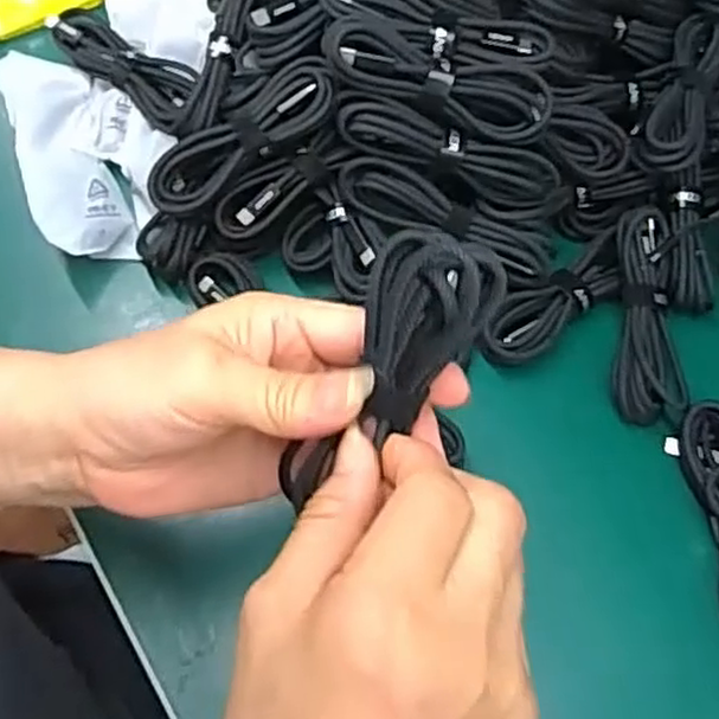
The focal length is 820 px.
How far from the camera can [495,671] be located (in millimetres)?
215

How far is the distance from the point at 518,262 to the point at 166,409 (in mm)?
214

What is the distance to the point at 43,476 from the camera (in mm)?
294

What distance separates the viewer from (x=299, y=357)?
0.927 feet

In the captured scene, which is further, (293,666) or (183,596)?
(183,596)

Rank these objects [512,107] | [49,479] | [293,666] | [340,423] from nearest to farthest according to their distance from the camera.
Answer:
1. [293,666]
2. [340,423]
3. [49,479]
4. [512,107]

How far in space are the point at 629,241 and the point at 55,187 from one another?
30.7cm

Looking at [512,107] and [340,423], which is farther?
[512,107]

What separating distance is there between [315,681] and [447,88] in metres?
0.270

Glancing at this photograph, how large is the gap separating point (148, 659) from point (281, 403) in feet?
0.580

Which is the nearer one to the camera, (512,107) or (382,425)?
(382,425)

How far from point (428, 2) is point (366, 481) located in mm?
252

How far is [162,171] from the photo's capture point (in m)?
0.411

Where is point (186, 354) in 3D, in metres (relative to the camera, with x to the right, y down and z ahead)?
(-0.053, -0.003, 0.263)

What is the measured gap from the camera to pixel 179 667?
14.76 inches

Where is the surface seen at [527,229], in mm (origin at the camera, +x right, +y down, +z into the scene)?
(87, -68, 408)

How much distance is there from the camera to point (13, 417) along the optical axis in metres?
0.287

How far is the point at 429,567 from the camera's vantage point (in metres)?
0.207

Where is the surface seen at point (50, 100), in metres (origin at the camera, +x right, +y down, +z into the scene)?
(-0.175, -0.150, 0.463)

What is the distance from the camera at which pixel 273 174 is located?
0.417 metres

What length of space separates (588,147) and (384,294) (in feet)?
0.716

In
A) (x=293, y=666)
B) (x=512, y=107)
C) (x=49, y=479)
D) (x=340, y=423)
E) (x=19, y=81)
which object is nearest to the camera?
(x=293, y=666)

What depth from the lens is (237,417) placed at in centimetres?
25.9
